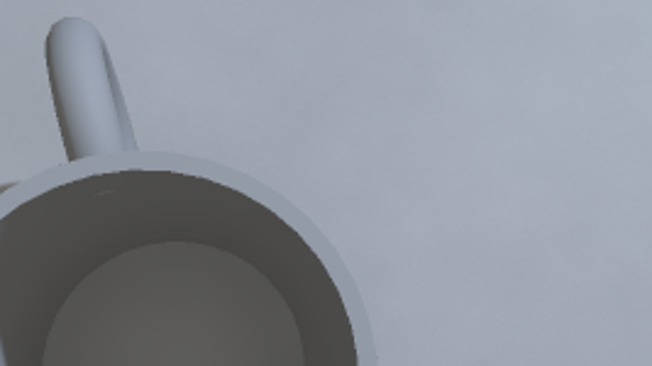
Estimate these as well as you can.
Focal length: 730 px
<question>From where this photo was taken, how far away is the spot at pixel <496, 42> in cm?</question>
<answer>22</answer>
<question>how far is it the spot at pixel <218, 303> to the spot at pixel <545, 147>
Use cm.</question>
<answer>10</answer>
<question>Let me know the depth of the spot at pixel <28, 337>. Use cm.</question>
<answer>16</answer>
